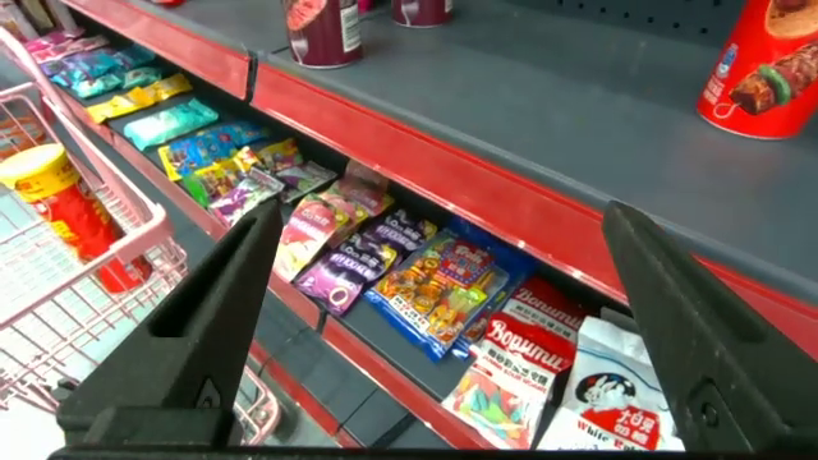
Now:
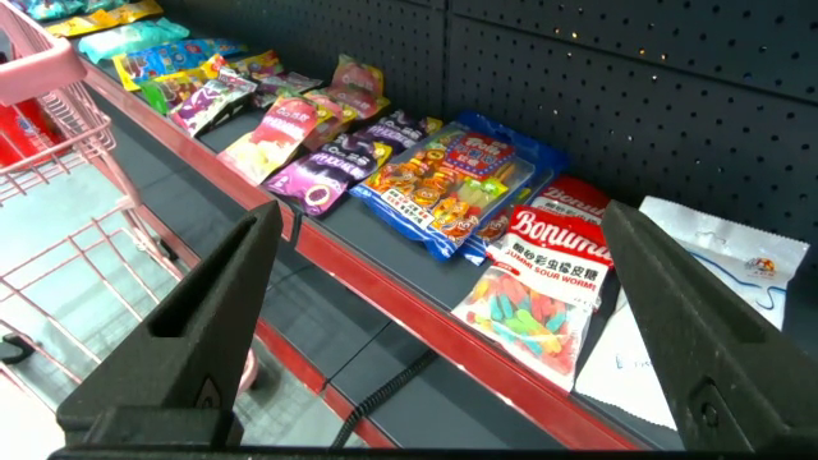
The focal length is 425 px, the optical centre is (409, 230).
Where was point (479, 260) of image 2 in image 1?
[464, 355]
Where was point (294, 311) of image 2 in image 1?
[310, 360]
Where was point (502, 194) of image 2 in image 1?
[483, 301]
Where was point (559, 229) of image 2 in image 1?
[522, 339]
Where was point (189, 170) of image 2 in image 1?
hidden
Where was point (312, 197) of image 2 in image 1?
[334, 298]
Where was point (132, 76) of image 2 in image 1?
[175, 167]
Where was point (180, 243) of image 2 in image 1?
hidden
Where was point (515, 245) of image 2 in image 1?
[489, 351]
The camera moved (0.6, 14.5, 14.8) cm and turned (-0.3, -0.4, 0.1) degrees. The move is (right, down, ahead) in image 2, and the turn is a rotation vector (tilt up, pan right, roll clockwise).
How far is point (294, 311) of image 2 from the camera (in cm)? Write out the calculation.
Match in image 1: (310, 360)
Lens distortion: small
With the camera's turn undone = (310, 360) rotated by (0.3, 0.4, -0.1) degrees = (314, 358)
Parallax in y = 358 - 311 = 47 px
Pixels from centre = 358 - 230 = 128 px
Depth = (focal length × move down - pixels from centre × move ahead) / parallax = (425 × 14.5 - 128 × 14.8) / 47 = (6162.5 - 1894.4) / 47 = 4268.1 / 47 = 90.8 cm
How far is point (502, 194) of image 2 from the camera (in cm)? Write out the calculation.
Match in image 1: (483, 301)
Lens distortion: small
With the camera's turn undone = (483, 301) rotated by (0.3, 0.4, -0.1) degrees = (486, 299)
Parallax in y = 299 - 194 = 105 px
Pixels from centre = 299 - 230 = 69 px
Depth = (focal length × move down - pixels from centre × move ahead) / parallax = (425 × 14.5 - 69 × 14.8) / 105 = (6162.5 - 1021.2) / 105 = 5141.3 / 105 = 49.0 cm
